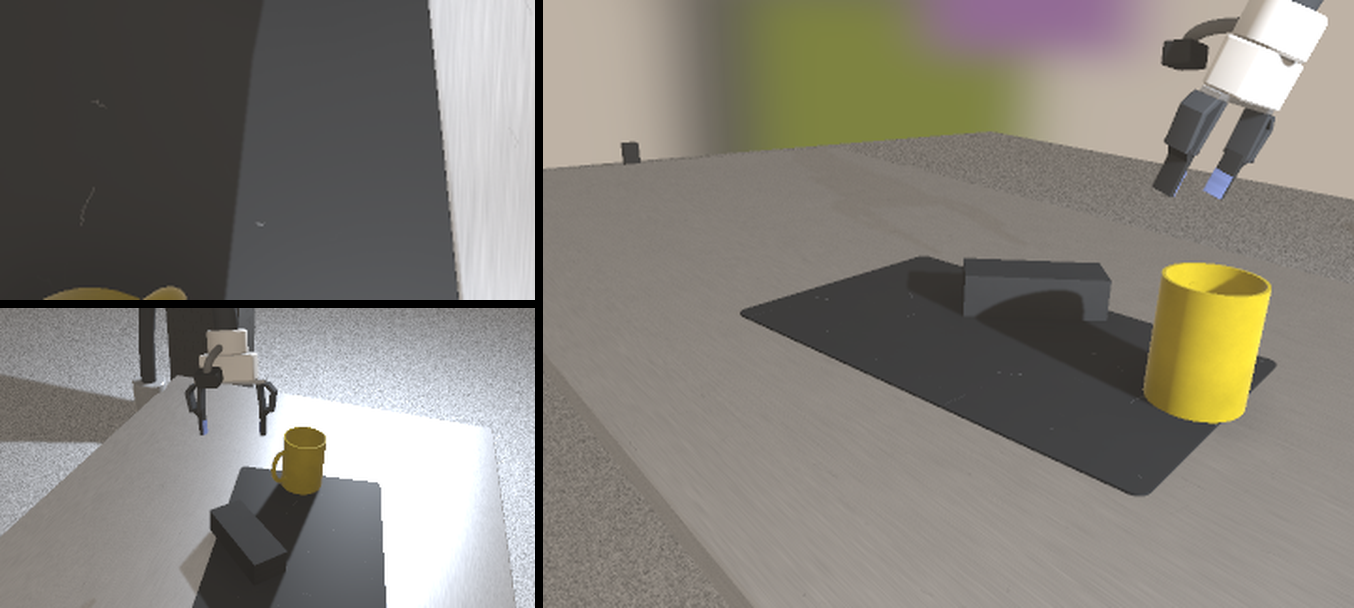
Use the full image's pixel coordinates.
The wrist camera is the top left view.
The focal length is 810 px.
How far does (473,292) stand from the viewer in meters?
0.269

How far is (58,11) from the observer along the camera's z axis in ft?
0.964

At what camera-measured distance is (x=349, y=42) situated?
10.45 inches

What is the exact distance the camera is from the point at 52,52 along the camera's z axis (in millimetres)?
297

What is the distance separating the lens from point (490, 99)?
10.12 inches

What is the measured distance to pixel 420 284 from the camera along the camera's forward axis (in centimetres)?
27.1

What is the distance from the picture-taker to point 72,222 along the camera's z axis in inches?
12.01

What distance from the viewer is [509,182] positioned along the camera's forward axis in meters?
0.259

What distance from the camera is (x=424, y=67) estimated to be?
25.9 centimetres
